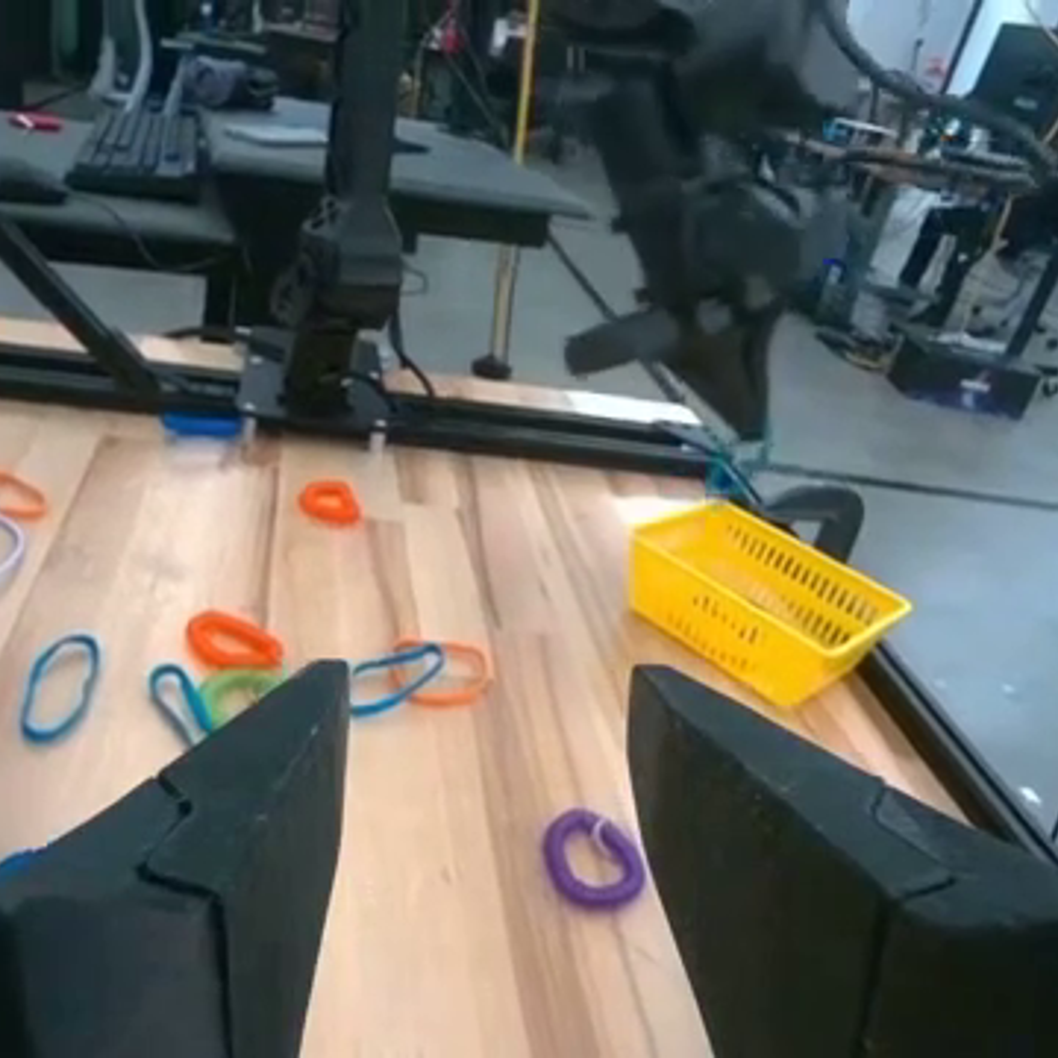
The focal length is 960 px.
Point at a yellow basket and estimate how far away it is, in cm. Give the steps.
Position in the image: (727, 615)
Edges: (634, 536), (857, 661)
Size in pixels = sqrt((857 - 634)^2 + (661 - 536)^2) = 256 px
Physical size ≈ 15.0 cm
Distance from the camera = focal length * physical size / size in pixels = 960 * 15.0 / 256 = 56.2 cm
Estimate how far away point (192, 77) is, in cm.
132.8
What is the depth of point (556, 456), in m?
0.832
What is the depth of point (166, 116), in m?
1.388
